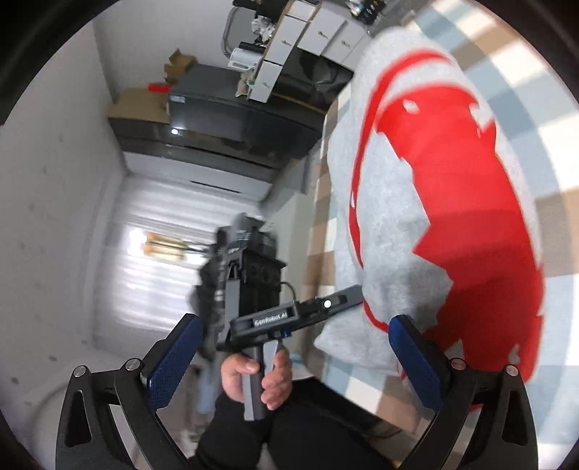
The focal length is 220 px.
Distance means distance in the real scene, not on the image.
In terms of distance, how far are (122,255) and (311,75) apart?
3223mm

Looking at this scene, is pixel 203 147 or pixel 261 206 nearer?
pixel 203 147

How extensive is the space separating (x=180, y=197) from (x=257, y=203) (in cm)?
115.1

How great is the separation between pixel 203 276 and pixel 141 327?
1901 millimetres

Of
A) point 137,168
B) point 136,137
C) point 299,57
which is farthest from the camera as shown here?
point 137,168

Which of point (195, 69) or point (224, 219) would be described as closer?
point (195, 69)

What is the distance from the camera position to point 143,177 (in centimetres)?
260.7

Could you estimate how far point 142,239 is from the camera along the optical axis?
2.642m

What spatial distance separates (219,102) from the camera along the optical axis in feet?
4.430

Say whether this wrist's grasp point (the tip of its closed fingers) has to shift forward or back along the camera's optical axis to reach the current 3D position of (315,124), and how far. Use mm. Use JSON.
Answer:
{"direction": "forward", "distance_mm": 1483}

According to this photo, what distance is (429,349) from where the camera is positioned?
0.074 metres

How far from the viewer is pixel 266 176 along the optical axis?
2.556 metres

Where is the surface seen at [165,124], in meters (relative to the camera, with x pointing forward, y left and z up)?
(1.640, 1.271, 1.213)

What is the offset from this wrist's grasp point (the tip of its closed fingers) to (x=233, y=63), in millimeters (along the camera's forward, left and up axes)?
(876, 399, 1210)

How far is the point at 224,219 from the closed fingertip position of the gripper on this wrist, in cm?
312.8

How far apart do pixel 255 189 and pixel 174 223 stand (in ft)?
4.126

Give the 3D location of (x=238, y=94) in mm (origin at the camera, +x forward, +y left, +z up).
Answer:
(1356, 435, 1169)

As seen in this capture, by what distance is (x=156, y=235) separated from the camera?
273.1 centimetres

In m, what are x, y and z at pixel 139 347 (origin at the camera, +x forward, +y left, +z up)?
(2.460, 2.309, -1.463)

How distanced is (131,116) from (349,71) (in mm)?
2013

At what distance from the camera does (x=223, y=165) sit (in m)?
2.368

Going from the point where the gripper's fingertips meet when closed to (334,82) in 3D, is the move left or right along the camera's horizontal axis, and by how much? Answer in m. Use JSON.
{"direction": "right", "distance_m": 0.258}

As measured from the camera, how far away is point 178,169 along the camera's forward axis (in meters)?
2.426

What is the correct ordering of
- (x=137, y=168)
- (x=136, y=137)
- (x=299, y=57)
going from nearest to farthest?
(x=299, y=57), (x=136, y=137), (x=137, y=168)

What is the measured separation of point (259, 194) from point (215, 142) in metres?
1.052

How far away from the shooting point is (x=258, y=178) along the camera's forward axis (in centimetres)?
259.6
